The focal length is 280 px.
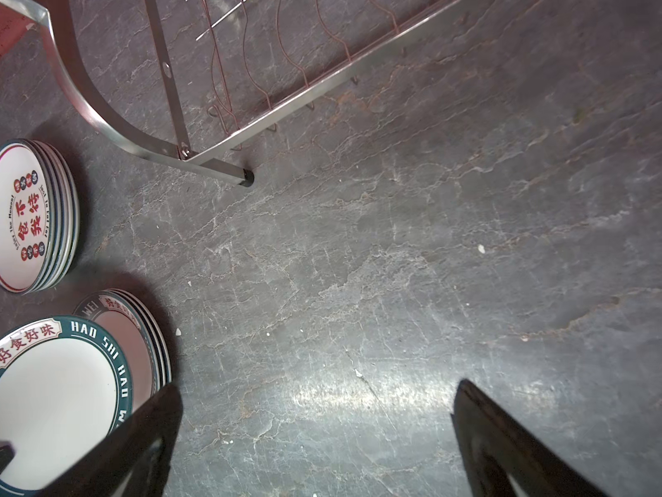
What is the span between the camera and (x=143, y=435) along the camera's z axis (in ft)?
0.24

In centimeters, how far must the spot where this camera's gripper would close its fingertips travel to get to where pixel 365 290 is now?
15.5

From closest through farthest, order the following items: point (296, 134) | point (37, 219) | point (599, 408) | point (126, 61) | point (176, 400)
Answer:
1. point (176, 400)
2. point (599, 408)
3. point (296, 134)
4. point (126, 61)
5. point (37, 219)

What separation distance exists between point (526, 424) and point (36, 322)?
48.7 cm

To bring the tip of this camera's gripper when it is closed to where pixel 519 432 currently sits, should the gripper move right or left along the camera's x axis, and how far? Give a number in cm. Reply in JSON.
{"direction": "right", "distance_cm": 5.3}

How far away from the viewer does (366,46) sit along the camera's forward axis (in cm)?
23.5

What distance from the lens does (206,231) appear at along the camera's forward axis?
0.30m

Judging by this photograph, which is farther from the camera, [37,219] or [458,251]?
[37,219]

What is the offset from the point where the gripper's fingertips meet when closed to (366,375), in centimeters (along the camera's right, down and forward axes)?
(3.6, 5.5, 15.2)

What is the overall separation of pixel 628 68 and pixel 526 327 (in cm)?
16.5

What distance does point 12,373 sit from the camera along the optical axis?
292mm

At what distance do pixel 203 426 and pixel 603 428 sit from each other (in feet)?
1.17

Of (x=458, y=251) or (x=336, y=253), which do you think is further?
(x=336, y=253)

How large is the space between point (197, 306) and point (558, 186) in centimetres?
34.2

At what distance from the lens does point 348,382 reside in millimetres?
254

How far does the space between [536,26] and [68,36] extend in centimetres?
29.4

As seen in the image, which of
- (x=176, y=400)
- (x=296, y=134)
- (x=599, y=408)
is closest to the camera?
(x=176, y=400)

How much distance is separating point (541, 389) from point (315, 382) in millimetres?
174

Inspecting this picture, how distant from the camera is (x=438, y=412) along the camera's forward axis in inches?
9.07

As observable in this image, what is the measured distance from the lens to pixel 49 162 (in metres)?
0.33

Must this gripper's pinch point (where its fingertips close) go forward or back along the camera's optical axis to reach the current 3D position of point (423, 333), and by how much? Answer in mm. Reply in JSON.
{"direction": "forward", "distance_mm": 135}

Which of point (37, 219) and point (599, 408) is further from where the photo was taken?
point (37, 219)

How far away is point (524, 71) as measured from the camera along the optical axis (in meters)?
0.20

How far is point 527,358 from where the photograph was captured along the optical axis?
209mm

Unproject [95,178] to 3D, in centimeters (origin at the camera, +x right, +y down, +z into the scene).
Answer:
(-33.0, -9.1, 36.5)

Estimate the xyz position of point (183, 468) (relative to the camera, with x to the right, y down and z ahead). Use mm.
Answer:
(-179, 247, 328)

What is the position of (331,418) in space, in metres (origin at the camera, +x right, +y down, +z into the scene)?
(-0.001, 0.147, 0.261)
